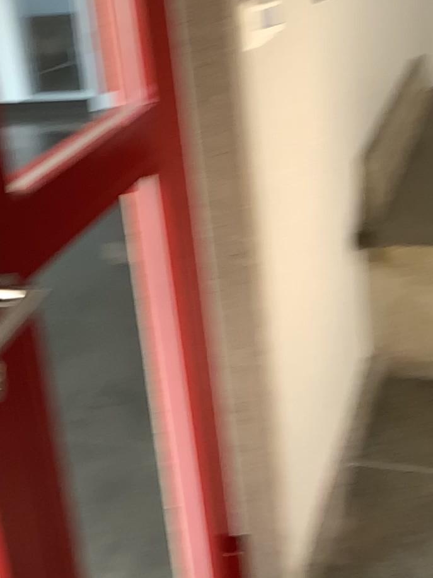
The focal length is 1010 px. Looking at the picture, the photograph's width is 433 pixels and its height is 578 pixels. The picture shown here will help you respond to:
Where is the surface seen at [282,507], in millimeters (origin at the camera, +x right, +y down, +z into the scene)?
(121, 402, 1904)

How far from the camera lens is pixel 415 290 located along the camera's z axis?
2.70 metres

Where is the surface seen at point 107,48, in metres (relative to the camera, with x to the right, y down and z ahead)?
(-0.15, -0.33, 1.35)

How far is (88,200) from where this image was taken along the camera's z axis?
126 centimetres

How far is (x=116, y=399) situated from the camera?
2849mm

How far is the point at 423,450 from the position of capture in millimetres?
2512

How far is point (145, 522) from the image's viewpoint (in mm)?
2338

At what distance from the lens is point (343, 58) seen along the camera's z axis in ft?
8.43

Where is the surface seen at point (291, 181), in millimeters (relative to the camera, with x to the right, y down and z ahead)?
(159, -227, 2118)

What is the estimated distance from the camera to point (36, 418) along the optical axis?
112cm

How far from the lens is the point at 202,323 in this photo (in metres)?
1.64

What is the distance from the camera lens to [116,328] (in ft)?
10.8
